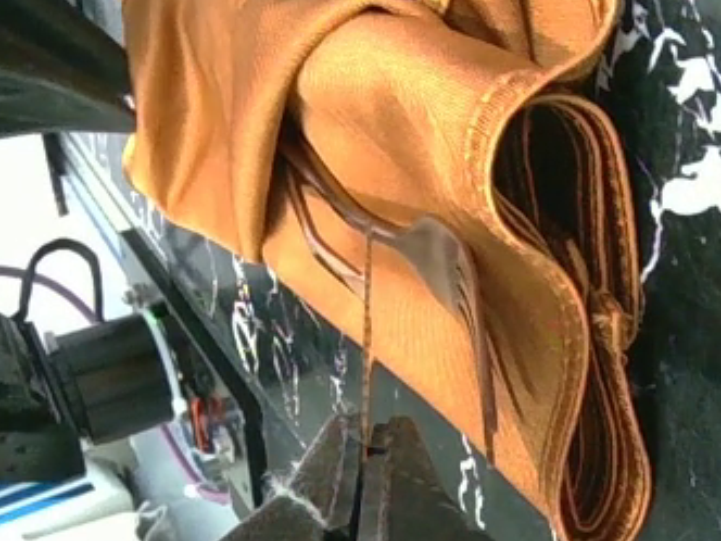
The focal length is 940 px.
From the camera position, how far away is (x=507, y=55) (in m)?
0.155

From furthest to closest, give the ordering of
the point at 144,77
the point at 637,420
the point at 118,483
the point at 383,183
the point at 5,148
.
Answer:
the point at 118,483
the point at 5,148
the point at 144,77
the point at 383,183
the point at 637,420

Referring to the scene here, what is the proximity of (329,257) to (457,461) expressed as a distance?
6.5 cm

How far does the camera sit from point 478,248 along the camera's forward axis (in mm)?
177

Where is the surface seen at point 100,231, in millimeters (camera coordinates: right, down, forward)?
(-178, -26, 663)

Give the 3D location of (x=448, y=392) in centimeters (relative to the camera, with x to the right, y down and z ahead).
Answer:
(1.9, 2.6, 19.7)

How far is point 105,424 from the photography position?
48.2cm

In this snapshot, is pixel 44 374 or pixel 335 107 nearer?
pixel 335 107

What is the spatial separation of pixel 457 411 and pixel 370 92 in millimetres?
67

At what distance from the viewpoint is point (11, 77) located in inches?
11.67

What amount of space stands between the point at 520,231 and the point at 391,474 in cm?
5.7

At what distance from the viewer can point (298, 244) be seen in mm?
257

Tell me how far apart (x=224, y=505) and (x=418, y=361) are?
1.256 ft

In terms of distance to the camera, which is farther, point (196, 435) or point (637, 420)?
point (196, 435)

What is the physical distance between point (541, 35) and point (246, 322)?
0.254 metres

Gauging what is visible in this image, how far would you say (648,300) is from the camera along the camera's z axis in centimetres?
16.5

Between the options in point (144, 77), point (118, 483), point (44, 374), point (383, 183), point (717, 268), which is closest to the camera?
point (717, 268)

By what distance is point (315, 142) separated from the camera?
22.8 centimetres

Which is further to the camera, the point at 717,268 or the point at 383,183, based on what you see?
the point at 383,183

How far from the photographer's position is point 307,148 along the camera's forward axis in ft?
0.783

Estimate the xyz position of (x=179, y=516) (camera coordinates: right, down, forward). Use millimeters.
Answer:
(-138, 189, 720)

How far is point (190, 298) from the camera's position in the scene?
49.7 centimetres

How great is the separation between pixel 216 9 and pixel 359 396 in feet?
0.409
